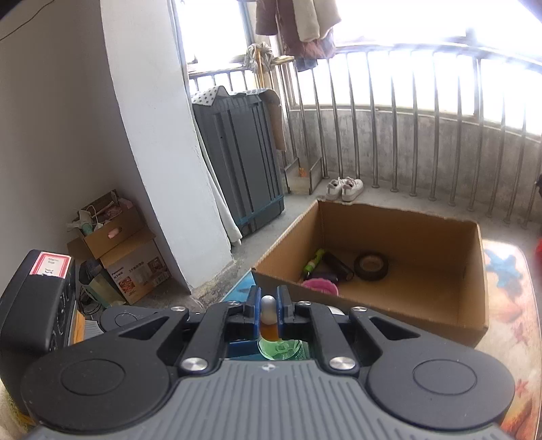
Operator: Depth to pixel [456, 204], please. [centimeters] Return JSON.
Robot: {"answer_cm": 128}
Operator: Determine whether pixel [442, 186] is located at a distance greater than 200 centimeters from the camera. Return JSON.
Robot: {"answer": false}
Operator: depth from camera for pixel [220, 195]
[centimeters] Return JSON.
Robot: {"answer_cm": 115}
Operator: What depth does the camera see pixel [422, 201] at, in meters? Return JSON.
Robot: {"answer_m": 1.39}
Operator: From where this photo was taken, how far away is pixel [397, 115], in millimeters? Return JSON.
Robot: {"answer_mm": 1304}
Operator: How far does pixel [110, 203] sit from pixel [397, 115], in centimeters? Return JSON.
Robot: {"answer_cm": 169}
